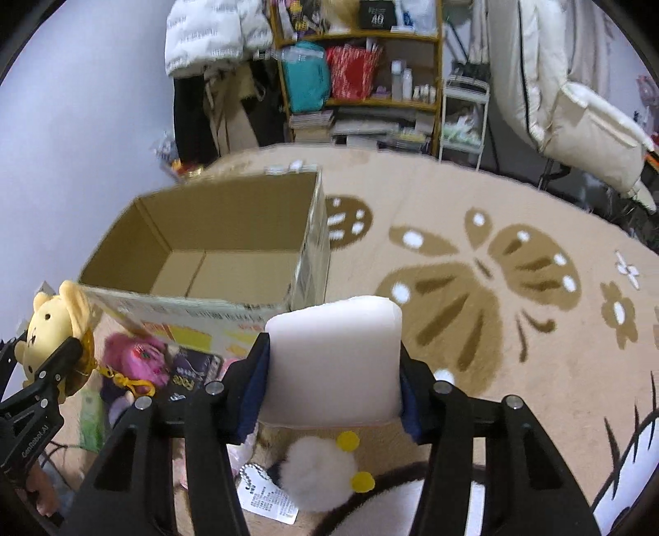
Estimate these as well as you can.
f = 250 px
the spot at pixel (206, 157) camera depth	1003 mm
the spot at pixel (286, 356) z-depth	104 mm
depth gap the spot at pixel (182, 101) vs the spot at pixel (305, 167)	313 mm
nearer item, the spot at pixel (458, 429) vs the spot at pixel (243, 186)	the spot at pixel (458, 429)
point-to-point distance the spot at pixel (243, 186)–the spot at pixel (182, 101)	1008 mm
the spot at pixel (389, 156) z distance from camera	479 mm
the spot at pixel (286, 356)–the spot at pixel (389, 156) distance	489 mm
